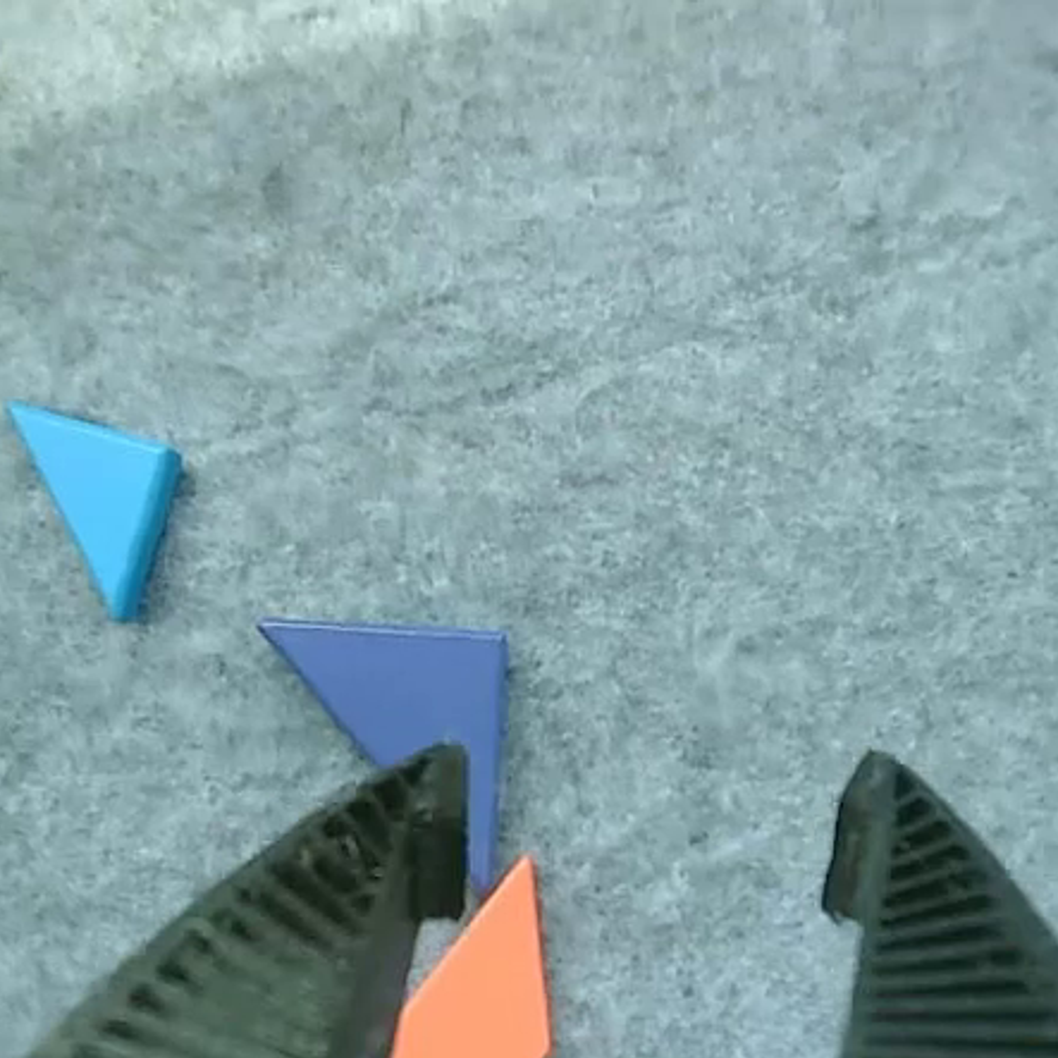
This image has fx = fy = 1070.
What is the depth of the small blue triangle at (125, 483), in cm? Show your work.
Real size ~ 2.4 cm
Endpoints: (60, 515), (178, 457)
Apparent size = sqrt((178 - 60)**2 + (515 - 457)**2) = 131 px
Distance from the camera = focal length * real size / apparent size = 1070 * 2.4 / 131 = 19.6 cm
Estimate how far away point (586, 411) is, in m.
0.21
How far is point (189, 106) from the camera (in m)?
0.22
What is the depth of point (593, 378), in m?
0.21
